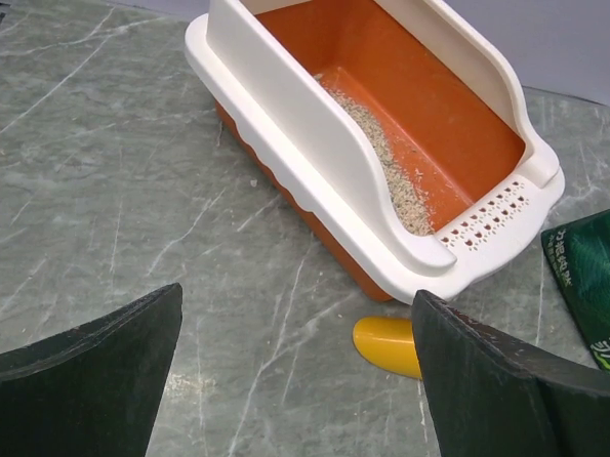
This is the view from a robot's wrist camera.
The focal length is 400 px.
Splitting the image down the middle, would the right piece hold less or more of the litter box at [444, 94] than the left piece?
more
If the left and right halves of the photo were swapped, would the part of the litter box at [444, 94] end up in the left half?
yes
